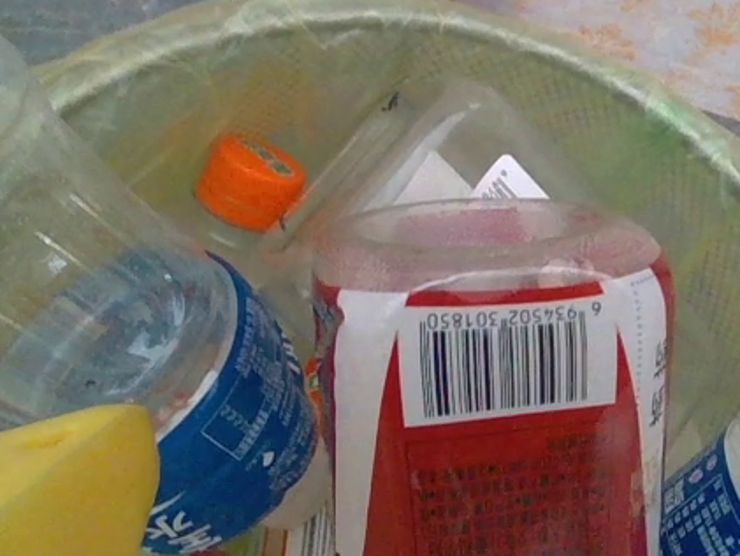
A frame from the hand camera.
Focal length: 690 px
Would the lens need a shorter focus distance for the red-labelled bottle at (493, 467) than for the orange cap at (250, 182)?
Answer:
Yes
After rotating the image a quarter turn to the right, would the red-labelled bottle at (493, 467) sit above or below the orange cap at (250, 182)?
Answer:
Below
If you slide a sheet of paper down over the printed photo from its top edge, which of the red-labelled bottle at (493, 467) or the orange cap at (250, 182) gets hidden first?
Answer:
The orange cap
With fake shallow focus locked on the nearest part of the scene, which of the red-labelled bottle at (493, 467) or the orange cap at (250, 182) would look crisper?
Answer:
The red-labelled bottle
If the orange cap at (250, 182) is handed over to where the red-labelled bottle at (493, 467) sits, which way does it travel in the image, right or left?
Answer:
Right
